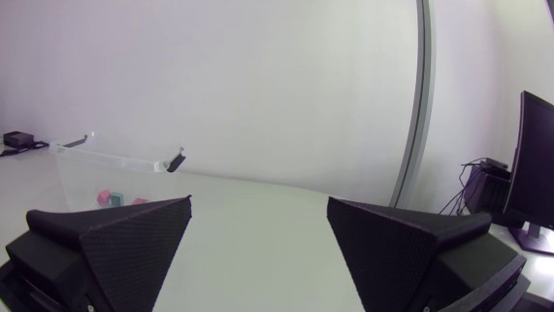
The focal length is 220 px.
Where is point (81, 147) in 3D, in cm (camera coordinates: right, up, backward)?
(-46.8, 1.5, -37.8)

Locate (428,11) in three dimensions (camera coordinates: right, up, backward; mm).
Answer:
(550, 496, -514)

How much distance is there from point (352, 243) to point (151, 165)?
32.4 cm

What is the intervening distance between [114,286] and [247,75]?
2.477ft

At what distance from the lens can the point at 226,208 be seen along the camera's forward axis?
0.573m

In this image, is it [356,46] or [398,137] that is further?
[398,137]

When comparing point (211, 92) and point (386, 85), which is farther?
point (386, 85)

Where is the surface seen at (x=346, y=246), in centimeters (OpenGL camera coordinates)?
(3.0, -3.8, -8.4)

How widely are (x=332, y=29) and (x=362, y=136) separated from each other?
0.433m

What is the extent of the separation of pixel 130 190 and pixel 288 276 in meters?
0.326

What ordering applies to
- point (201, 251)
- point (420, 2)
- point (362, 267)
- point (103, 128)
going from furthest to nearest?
1. point (103, 128)
2. point (420, 2)
3. point (201, 251)
4. point (362, 267)

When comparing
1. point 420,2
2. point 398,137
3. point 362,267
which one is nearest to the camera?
point 362,267

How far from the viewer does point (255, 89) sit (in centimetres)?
74.1

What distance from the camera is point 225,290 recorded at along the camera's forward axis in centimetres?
30.3

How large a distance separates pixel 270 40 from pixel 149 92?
478mm

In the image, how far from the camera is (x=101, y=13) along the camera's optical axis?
21.85 inches

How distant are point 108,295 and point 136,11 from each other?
955 millimetres

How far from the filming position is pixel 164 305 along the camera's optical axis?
9.30 inches

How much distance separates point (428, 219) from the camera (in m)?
0.053

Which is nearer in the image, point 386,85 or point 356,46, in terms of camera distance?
point 356,46

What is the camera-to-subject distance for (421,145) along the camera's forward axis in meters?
0.619

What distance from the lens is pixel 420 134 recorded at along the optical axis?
61.9cm

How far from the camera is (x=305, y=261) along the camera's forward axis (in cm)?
40.7
